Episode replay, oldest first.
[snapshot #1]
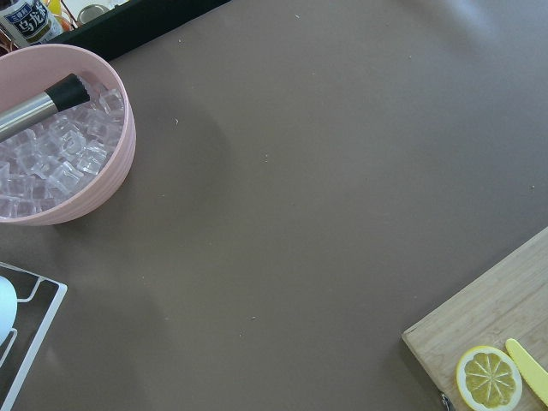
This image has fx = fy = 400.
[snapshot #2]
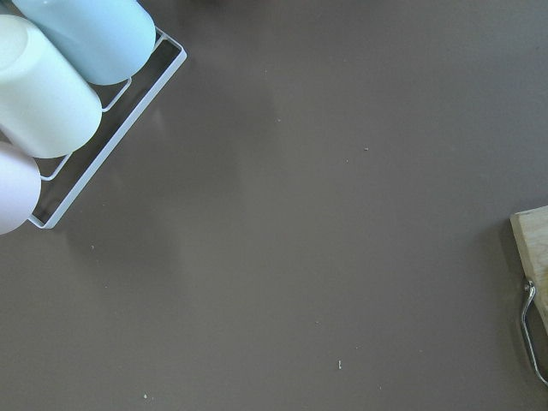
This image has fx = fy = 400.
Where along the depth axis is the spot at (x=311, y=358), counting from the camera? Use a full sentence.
The camera is separated from the spot at (x=311, y=358) by 37.1 cm.
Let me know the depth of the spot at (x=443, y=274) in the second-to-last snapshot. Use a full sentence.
The spot at (x=443, y=274) in the second-to-last snapshot sits 40.8 cm from the camera.
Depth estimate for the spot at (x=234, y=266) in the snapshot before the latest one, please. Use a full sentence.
The camera sees the spot at (x=234, y=266) in the snapshot before the latest one at a depth of 42.4 cm.
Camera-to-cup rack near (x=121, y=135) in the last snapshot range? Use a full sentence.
The depth of the cup rack near (x=121, y=135) in the last snapshot is 39.8 cm.
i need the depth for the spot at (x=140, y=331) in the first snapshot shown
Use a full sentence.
Judging by eye, the spot at (x=140, y=331) in the first snapshot shown is 40.7 cm from the camera.
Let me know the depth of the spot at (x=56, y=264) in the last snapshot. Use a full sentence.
The estimated depth of the spot at (x=56, y=264) in the last snapshot from the camera is 39.1 cm.
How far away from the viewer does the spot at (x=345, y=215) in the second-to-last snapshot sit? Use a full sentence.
The image puts the spot at (x=345, y=215) in the second-to-last snapshot at a depth of 43.6 cm.
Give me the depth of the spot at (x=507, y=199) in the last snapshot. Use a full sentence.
Judging by eye, the spot at (x=507, y=199) in the last snapshot is 37.6 cm from the camera.
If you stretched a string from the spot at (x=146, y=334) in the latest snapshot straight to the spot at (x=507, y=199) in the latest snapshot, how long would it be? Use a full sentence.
The actual distance between the spot at (x=146, y=334) in the latest snapshot and the spot at (x=507, y=199) in the latest snapshot is close to 36.6 cm.
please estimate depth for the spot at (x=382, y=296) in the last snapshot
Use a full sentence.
The range from the camera to the spot at (x=382, y=296) in the last snapshot is 37.3 cm.
